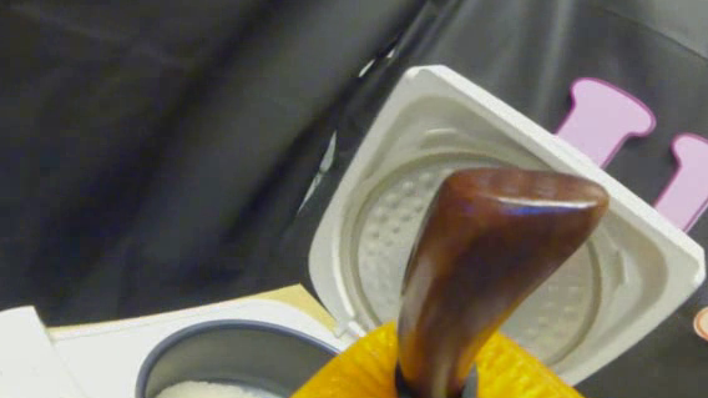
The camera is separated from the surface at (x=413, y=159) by 9.1 inches.
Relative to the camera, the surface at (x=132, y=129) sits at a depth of 21.3 inches.
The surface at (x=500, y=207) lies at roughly 2.5 inches from the camera.
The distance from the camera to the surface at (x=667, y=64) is 17.0 inches.
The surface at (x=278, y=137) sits 26.4 inches from the camera.
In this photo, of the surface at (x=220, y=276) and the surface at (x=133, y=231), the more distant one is the surface at (x=220, y=276).
